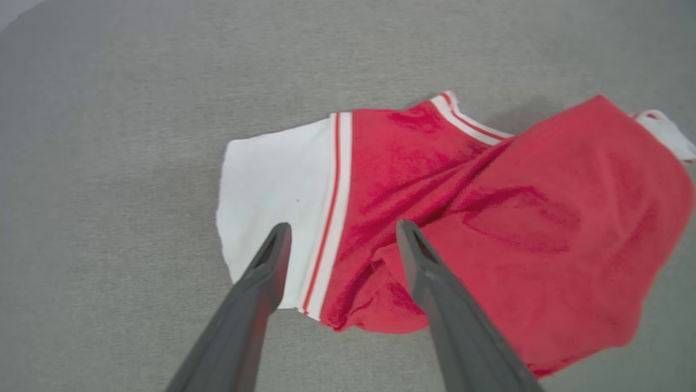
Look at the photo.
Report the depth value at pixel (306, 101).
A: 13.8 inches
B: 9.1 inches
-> B
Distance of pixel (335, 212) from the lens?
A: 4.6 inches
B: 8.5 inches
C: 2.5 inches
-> B
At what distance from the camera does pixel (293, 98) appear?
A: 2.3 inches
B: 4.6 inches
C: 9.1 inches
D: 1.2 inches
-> C
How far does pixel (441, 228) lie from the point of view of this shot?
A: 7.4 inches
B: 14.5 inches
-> A
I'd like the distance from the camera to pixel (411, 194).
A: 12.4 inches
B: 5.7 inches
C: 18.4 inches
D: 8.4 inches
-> D
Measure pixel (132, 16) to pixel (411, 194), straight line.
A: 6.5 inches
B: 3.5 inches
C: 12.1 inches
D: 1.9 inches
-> C
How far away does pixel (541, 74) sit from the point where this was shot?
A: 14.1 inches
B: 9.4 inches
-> B
